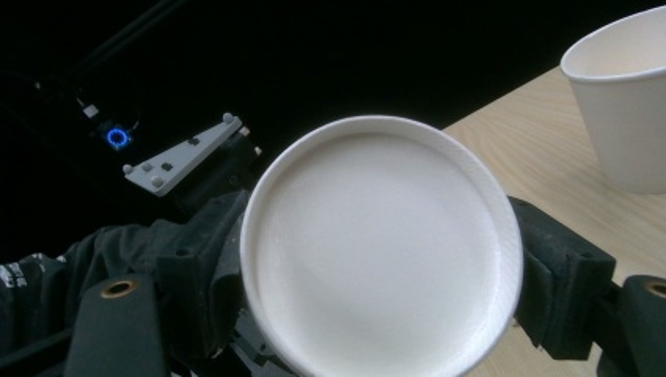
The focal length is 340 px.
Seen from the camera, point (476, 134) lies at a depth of 0.420 meters.
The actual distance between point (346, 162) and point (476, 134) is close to 0.383 meters.
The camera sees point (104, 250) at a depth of 0.346 meters.
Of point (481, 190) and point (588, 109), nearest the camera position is point (481, 190).
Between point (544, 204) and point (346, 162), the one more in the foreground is point (346, 162).
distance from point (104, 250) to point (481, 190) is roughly 0.382 meters
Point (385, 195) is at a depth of 0.084 meters.
